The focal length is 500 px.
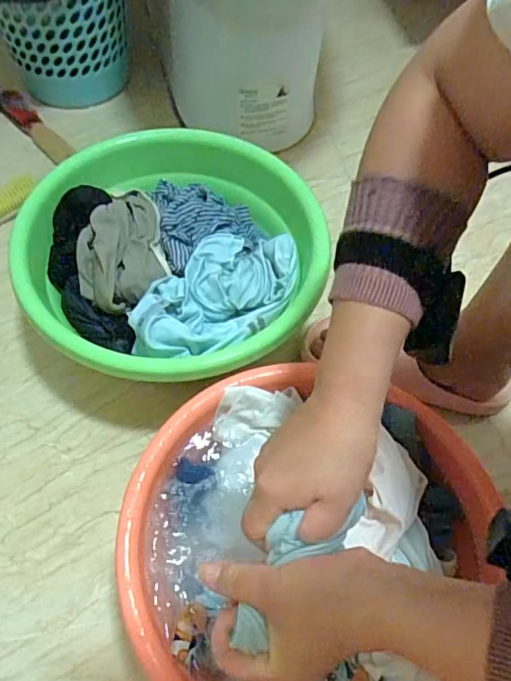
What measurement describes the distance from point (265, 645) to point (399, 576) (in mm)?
91

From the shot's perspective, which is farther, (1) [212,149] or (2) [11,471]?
(1) [212,149]

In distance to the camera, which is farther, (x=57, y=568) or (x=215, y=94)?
(x=215, y=94)

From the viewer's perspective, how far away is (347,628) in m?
0.283

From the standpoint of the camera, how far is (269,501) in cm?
33.5

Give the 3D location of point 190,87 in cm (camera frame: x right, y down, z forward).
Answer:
(-11.8, -42.7, 89.8)

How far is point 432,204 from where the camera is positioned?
1.097 feet

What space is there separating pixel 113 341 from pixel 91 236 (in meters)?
0.127

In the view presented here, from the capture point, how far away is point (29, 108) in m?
0.843

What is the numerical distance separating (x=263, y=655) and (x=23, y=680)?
1.030 feet

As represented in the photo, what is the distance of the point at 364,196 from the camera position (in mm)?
347

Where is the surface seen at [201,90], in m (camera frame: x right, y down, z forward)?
(-0.099, -0.422, 0.897)

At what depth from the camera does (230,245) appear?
0.627 m

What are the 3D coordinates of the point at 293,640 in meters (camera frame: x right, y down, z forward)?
(0.021, 0.180, 0.285)

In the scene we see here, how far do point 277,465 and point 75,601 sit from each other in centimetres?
31.6

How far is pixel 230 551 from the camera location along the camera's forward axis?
0.444 m

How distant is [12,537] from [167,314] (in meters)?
0.299

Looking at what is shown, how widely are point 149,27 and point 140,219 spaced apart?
411 millimetres

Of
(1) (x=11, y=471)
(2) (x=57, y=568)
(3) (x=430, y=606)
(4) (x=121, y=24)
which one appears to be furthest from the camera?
(4) (x=121, y=24)

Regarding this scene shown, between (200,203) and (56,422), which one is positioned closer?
(56,422)

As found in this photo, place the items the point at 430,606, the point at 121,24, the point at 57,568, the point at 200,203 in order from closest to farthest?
1. the point at 430,606
2. the point at 57,568
3. the point at 200,203
4. the point at 121,24

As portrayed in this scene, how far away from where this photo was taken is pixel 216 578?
31.1 centimetres

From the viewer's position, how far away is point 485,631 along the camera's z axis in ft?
0.884
